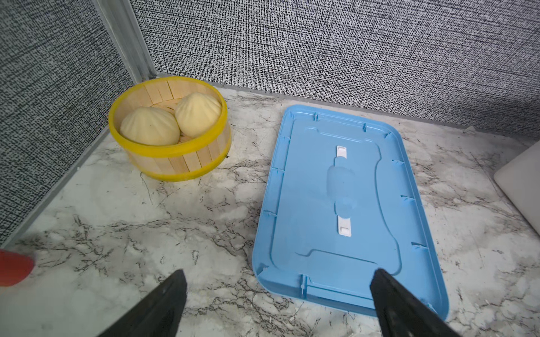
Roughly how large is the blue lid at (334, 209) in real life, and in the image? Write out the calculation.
Physical size ≈ 24.8 cm
Endpoints: (264, 195), (429, 230)
Size in pixels = √((429 - 264)² + (230 - 195)²) = 169 px
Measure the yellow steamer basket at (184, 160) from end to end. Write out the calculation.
Physical size ≈ 17.6 cm
Endpoints: (161, 78), (178, 180)
Size in pixels = √((178 - 161)² + (180 - 78)²) = 103 px
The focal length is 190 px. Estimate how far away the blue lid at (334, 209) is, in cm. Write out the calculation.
Depth = focal length × physical size / size in pixels = 190 × 24.8 / 169 = 27.9 cm
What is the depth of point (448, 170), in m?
0.372
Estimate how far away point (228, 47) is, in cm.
42.2
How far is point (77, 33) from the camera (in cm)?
32.7
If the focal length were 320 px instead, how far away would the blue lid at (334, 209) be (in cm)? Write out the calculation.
Depth = focal length × physical size / size in pixels = 320 × 24.8 / 169 = 47.0 cm
